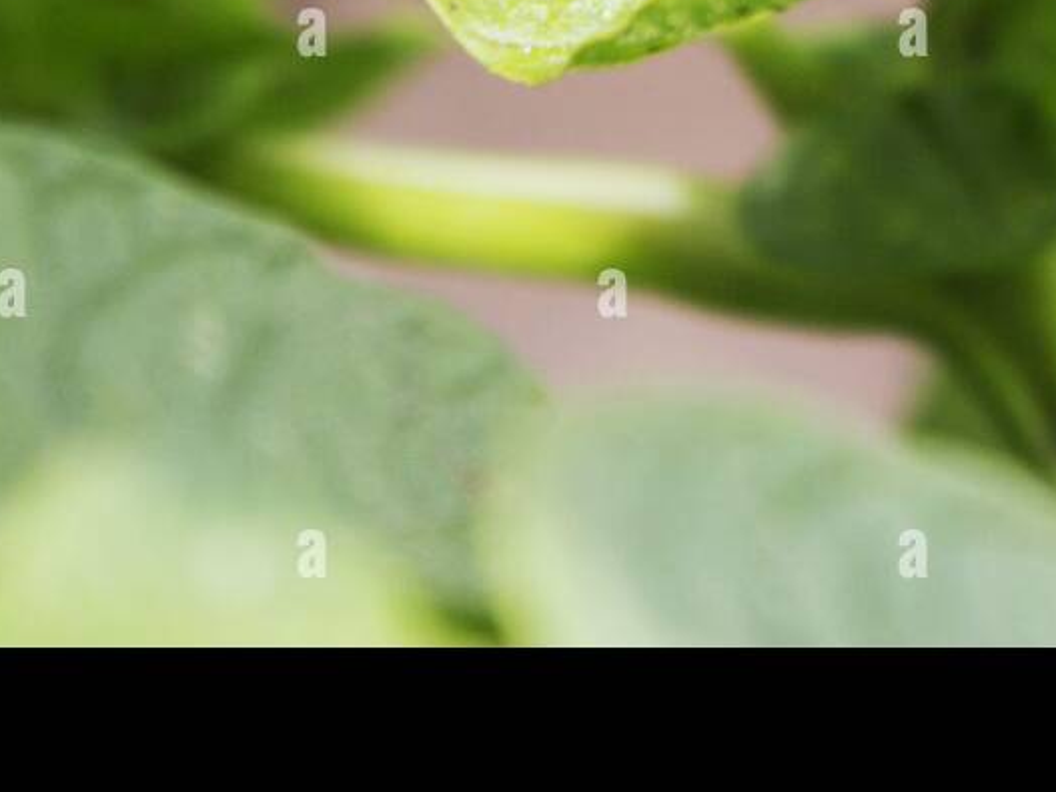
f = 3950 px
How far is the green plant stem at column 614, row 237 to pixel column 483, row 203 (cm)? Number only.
0.7

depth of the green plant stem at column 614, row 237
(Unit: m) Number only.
0.171

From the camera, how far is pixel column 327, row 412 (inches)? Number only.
5.1

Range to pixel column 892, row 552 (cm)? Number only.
11.0

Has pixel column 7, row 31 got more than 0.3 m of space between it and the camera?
nope

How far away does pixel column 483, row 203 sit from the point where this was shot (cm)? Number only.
17.4

